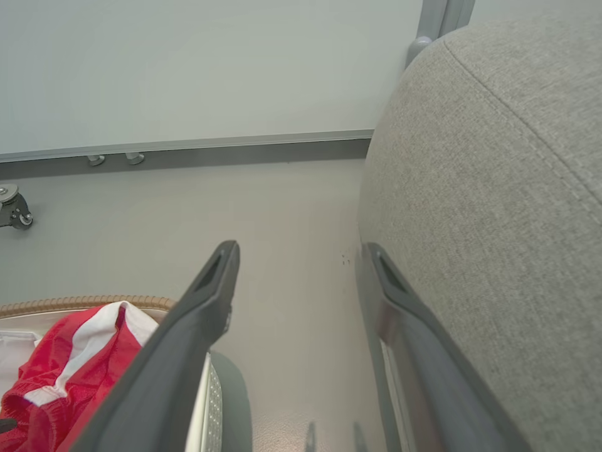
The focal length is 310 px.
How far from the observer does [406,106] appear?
262 mm

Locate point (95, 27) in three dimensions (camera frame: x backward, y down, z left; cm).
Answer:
(-49.8, -32.1, 33.3)

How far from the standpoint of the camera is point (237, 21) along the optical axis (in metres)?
0.505

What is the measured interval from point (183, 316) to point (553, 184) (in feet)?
0.531

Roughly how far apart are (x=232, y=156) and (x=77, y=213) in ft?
1.174

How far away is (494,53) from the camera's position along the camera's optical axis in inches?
8.33

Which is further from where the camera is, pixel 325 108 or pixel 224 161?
pixel 224 161

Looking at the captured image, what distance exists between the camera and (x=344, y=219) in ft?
1.952

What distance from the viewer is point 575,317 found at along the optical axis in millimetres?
114

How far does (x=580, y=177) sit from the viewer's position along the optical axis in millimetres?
134

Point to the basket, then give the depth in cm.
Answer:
(44, 306), 30.5 cm

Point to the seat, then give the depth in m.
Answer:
(547, 189), 0.142 m

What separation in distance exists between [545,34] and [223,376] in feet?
1.523

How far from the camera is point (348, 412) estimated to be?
37.0 cm

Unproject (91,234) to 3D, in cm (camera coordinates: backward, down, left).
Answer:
(-59.0, 1.6, 41.5)

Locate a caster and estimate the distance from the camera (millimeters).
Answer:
[12,214], 574 millimeters

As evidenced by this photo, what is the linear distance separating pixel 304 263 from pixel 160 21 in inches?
17.82

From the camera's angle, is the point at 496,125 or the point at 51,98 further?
the point at 51,98

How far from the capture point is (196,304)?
0.269ft

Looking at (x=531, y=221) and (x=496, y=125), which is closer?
(x=531, y=221)
